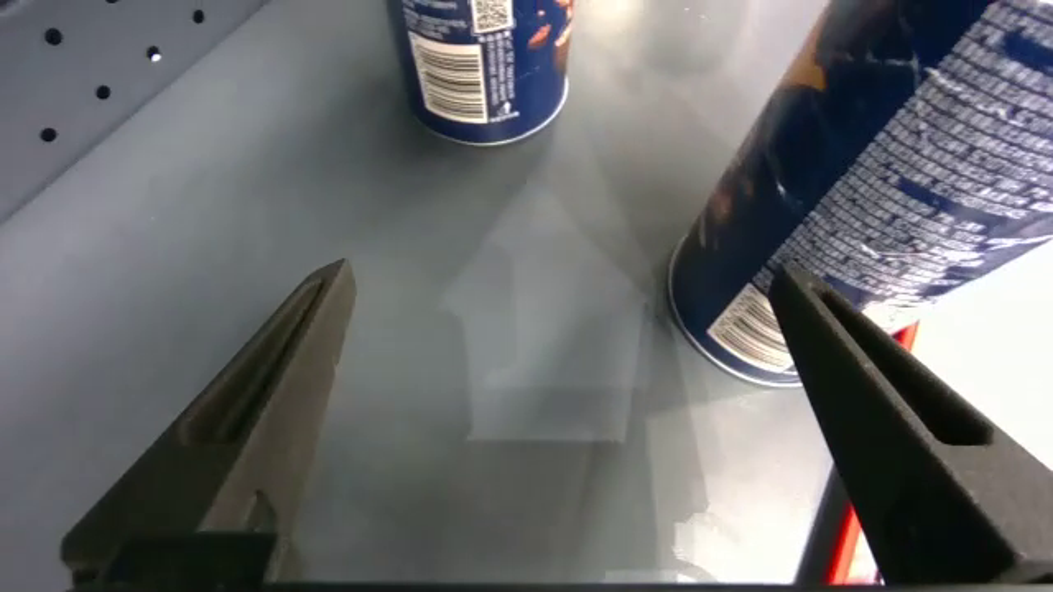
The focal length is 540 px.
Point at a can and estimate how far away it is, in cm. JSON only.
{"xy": [484, 48], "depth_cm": 16.5}
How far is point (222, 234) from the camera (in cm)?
18.6
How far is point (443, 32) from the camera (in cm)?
15.9
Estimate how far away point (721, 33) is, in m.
0.23
